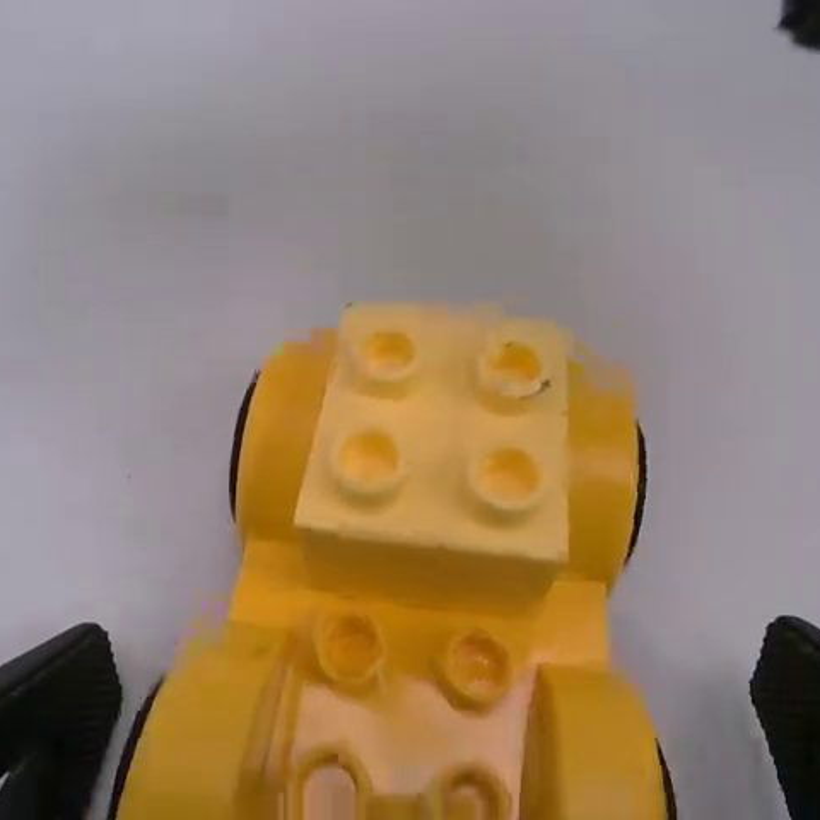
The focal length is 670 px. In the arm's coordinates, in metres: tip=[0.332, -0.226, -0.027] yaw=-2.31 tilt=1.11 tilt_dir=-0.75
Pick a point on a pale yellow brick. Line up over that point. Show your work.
Pale yellow brick: pixel (434, 436)
Spot straight below the gripper: (438, 658)
Gap right in the image ≈ -0.001 m
Gap up in the image ≈ 0.017 m
Image right, in the arm's axes = (cos(yaw), sin(yaw)) = (cos(-2.31), sin(-2.31)) = (-0.674, -0.739)
Image up, in the arm's axes = (-sin(yaw), cos(yaw)) = (0.739, -0.674)
Move = gap right × image right + gap up × image up = -0.001 × (-0.674, -0.739) + 0.017 × (0.739, -0.674) = (0.013, -0.011) m
New position = tip + move = (0.332, -0.226) + (0.013, -0.011) = (0.345, -0.237) m
Distance to move = √(0.013² + (-0.011)²) = 0.017 m
Lined up before moving (within 0.02 m)? 0.017 < 0.02, so yes
